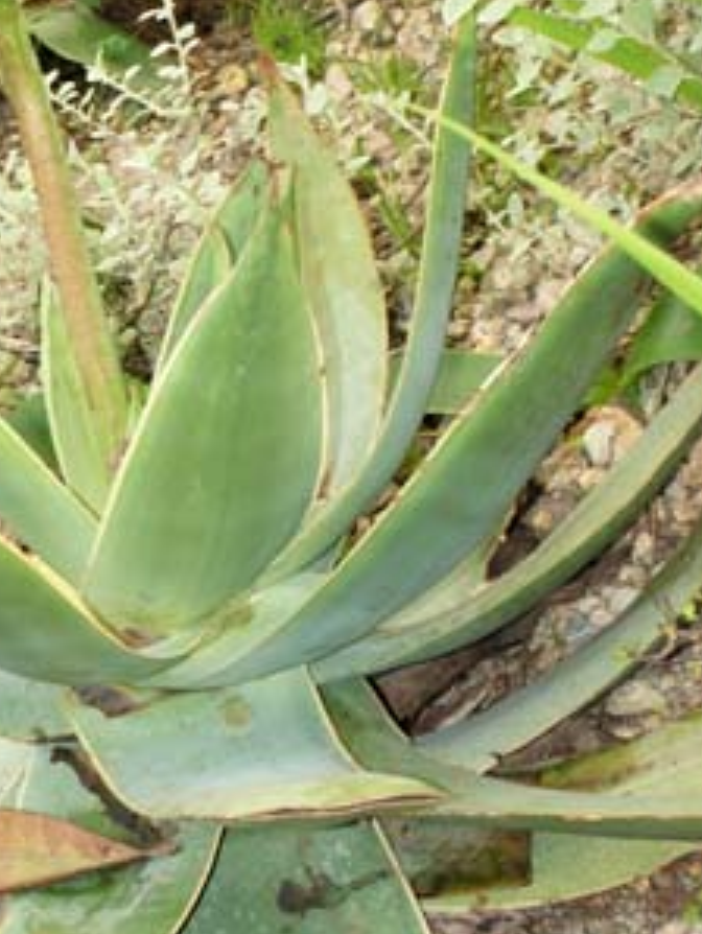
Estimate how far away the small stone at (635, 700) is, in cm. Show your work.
Edges: (603, 703), (666, 698)
True size ~ 4.8 cm
Size in the image = sqrt((666 - 603)**2 + (703 - 698)**2) = 63 px
Focal length ~ 2190 px
Depth = focal length * true size / size in the image = 2190 * 4.8 / 63 = 166.9 cm
